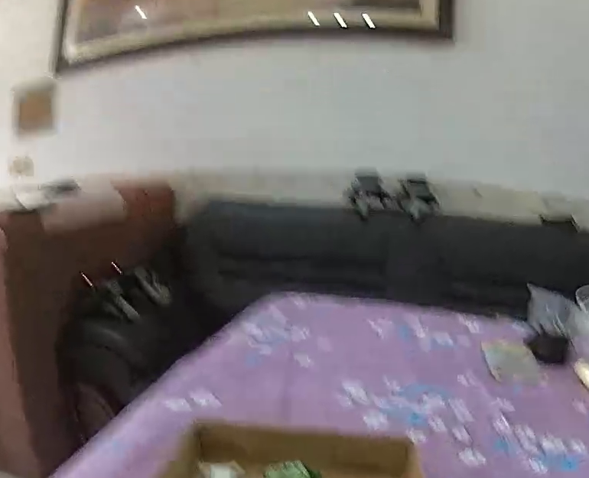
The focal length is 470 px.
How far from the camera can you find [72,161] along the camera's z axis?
2244 millimetres

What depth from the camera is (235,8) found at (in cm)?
191.2

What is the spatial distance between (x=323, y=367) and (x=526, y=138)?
1.53 m

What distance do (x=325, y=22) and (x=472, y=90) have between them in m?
0.65

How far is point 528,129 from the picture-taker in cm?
169.6

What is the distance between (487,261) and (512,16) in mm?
1056

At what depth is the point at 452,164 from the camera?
179.4 cm

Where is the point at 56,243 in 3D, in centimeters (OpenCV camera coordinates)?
(-73.7, -2.5, 133.5)

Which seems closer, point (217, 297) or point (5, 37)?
point (217, 297)

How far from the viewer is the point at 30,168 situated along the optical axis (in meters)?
2.32

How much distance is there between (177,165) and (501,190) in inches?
54.81

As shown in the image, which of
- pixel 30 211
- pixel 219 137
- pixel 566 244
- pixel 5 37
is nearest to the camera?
pixel 30 211

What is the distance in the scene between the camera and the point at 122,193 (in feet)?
5.64

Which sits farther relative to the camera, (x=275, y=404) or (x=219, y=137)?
(x=219, y=137)

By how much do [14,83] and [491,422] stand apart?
9.317 feet

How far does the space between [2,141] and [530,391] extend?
2848 mm

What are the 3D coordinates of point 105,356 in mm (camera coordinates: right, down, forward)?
(-580, 329, 1318)

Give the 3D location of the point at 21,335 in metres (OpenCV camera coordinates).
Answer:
(-0.823, 0.234, 1.217)

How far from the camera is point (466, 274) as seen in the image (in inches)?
61.96

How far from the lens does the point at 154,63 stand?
6.764ft

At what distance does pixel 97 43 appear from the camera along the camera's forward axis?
2.10m

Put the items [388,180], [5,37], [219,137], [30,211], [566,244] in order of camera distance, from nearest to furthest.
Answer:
[30,211]
[566,244]
[388,180]
[219,137]
[5,37]
